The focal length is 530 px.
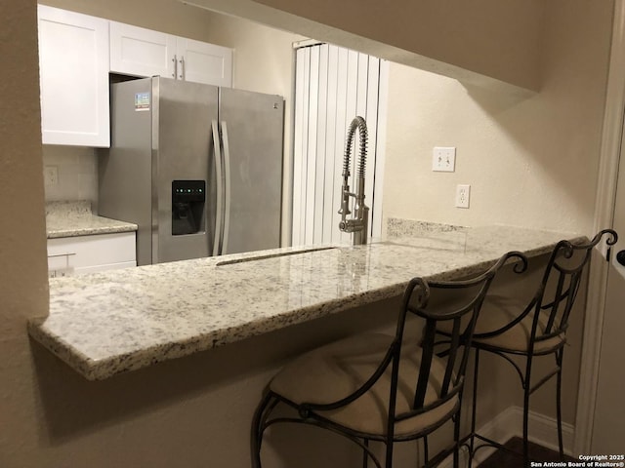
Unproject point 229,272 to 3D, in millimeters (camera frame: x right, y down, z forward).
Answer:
(-213, 99, 1354)

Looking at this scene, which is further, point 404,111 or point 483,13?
point 404,111

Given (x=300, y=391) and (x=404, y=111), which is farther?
(x=404, y=111)

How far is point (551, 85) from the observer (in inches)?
91.7

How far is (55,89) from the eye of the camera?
2930 millimetres

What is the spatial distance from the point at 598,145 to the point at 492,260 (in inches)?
38.5

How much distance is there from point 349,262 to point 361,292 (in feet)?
1.22

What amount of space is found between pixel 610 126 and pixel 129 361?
2.14m

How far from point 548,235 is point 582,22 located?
3.01 ft

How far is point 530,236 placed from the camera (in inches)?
87.0

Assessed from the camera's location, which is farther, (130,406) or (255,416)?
(255,416)

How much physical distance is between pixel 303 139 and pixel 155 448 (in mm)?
2684

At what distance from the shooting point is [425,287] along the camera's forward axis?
1041mm

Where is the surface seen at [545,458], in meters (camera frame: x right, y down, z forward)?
(1.04, 1.00, 2.36)

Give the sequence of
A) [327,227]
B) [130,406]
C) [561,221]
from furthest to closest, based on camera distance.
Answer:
[327,227]
[561,221]
[130,406]

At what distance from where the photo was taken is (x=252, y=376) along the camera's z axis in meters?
1.31

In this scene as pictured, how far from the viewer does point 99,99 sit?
10.2 ft

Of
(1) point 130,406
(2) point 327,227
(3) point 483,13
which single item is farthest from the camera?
(2) point 327,227

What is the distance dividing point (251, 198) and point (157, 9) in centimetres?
151

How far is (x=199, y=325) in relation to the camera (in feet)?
3.01

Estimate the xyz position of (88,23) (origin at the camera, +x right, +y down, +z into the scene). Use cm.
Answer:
(-127, -119, 300)

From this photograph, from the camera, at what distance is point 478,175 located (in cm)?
254

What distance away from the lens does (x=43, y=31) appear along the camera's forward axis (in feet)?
9.29
